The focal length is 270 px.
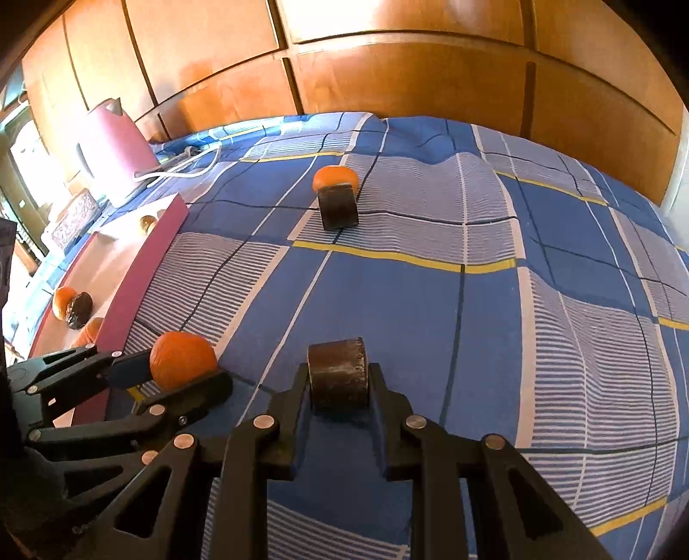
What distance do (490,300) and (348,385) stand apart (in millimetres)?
98

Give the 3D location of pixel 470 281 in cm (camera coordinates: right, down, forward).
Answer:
(8.2, -1.1, 15.0)

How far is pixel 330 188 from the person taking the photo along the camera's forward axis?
0.601 feet

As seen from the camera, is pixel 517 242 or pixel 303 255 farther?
pixel 303 255

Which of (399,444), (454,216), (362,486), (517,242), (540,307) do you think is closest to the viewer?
(399,444)

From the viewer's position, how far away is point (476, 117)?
11.76 inches

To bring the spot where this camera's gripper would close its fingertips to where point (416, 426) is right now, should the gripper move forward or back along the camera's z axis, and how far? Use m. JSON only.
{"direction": "back", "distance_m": 0.055}

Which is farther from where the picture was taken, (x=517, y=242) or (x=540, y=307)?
(x=517, y=242)

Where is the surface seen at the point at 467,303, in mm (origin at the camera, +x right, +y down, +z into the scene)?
(75, 2, 141)

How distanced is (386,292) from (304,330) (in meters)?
0.05

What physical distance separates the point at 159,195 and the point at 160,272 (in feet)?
0.79

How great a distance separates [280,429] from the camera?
0.245 ft

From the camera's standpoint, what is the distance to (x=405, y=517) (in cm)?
8.0

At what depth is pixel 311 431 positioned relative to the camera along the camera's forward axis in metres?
0.11

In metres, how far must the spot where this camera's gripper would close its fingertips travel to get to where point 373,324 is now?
0.03

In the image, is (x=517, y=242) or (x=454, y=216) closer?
(x=517, y=242)

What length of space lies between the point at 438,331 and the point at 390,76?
39.3 centimetres

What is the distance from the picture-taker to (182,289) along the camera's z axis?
7.29 inches

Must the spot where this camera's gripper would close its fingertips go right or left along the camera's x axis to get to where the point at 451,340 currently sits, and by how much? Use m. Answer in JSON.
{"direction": "right", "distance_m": 0.059}

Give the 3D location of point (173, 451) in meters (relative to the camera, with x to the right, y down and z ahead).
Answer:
(-0.048, 0.044, 0.057)

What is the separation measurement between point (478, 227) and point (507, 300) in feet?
0.23

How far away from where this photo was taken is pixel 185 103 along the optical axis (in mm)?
389

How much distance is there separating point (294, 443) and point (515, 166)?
33.0cm

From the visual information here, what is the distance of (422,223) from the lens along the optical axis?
0.625ft

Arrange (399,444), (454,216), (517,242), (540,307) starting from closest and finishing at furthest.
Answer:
(399,444) → (540,307) → (517,242) → (454,216)

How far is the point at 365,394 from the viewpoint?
0.330 ft

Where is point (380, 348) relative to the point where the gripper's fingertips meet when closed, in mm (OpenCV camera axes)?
(20, -11, 5)
